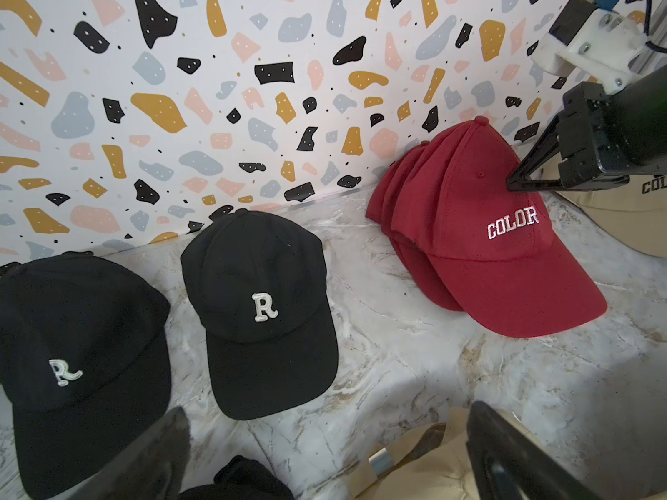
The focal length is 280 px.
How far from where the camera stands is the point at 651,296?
1.245ft

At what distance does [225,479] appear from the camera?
25.8cm

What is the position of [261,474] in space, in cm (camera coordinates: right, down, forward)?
(-6.8, 19.8, 25.3)

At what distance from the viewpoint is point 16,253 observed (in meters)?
0.426

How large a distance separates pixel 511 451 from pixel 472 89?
55.1 centimetres

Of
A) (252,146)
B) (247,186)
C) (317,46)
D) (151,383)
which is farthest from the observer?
(247,186)

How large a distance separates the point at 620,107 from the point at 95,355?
20.37 inches

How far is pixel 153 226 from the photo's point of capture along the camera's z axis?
47.4cm

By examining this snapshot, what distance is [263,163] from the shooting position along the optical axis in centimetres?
46.2

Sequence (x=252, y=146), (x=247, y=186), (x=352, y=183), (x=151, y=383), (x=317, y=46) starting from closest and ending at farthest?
(x=151, y=383)
(x=317, y=46)
(x=252, y=146)
(x=247, y=186)
(x=352, y=183)

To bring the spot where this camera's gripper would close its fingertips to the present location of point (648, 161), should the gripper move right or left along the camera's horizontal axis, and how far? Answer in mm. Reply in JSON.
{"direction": "right", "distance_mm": 222}

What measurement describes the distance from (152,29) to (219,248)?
0.235 m

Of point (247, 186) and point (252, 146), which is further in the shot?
point (247, 186)

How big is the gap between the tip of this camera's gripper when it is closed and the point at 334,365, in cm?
24.9

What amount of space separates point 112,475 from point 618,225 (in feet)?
2.052

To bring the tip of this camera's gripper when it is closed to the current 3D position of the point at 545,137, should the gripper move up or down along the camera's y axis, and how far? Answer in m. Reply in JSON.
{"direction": "up", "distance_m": 0.147}

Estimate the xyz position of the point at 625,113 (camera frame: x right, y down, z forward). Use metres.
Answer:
(0.201, -0.088, 0.201)

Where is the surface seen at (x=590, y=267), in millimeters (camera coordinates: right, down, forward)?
(369, 24, 410)

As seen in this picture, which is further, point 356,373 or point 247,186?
point 247,186

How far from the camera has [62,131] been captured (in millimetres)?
343

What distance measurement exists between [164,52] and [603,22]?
1.375 ft

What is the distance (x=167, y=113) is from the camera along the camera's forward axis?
368 mm

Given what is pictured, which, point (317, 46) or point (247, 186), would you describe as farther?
point (247, 186)

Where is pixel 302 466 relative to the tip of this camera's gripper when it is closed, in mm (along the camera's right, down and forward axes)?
(-29, 155, 186)

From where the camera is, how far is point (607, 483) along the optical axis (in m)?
0.266

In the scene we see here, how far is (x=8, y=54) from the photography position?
284 mm

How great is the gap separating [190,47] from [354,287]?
13.60 inches
